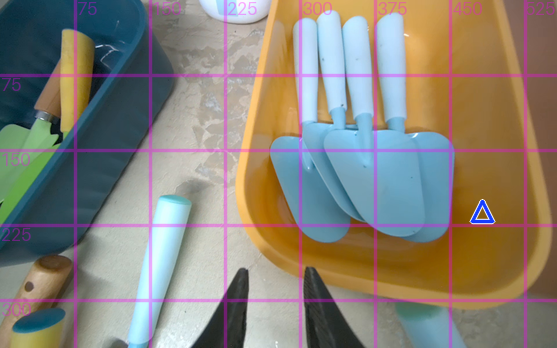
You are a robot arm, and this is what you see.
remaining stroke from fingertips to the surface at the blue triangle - 4 centimetres
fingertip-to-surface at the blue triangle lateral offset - 13 centimetres right
